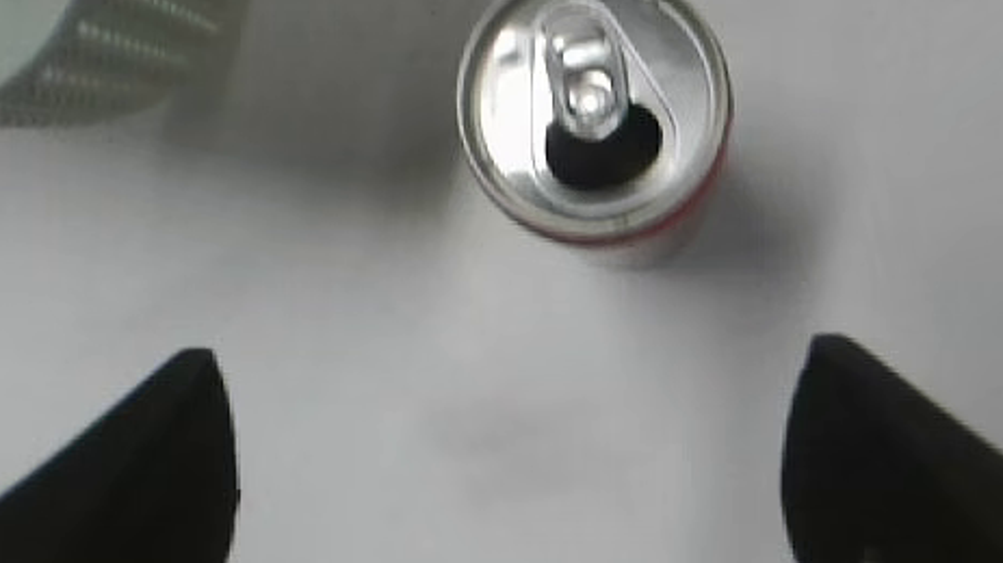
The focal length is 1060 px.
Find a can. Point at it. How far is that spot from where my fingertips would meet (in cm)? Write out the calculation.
Where the fingertips would meet: pixel (512, 430), depth ≈ 12.1 cm
Can: pixel (592, 100), depth ≈ 19.8 cm
Forward = object depth - fingertip depth = 19.8 - 12.1 = 7.7 cm
Right of the fingertips ≈ 1.4 cm
Down from the fingertips ≈ -4.5 cm
Total distance = sqrt(forward^2 + right^2 + down^2) = sqrt(7.7^2 + 1.4^2 + (-4.5)^2) = 9.0 cm
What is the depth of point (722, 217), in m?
0.339
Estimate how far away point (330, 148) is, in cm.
36.1
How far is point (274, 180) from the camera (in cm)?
36.3
